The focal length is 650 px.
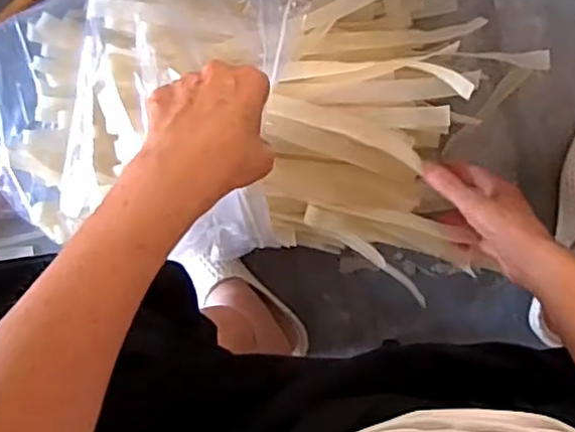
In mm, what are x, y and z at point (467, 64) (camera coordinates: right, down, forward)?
(182, -154, 685)

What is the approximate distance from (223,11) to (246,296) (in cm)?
28.4

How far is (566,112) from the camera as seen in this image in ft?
2.302

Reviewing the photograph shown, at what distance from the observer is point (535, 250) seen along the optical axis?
20.63 inches

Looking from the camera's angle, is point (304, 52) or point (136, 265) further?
point (304, 52)

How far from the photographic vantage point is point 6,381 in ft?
0.933

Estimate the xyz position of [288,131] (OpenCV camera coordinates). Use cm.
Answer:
(0.0, -7.4, 57.3)

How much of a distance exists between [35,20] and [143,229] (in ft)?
1.297

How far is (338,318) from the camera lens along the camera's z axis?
0.740 meters

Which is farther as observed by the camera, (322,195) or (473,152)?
(473,152)

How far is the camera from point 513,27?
0.698 meters

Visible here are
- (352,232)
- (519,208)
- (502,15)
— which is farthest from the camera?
(502,15)

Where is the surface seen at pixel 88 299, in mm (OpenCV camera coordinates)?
(-96, 40, 307)

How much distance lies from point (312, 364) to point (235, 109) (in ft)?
0.640

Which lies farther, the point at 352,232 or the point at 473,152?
the point at 473,152

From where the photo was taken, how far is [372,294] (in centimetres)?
74.4

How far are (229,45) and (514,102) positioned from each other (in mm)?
324

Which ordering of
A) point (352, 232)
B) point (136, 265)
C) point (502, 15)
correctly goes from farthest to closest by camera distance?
point (502, 15) > point (352, 232) > point (136, 265)

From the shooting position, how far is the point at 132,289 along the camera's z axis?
32.3 cm

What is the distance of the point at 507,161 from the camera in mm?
715

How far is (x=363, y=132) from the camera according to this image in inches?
22.78

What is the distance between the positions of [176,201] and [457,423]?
0.779 feet

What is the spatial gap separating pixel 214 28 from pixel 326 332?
1.182ft
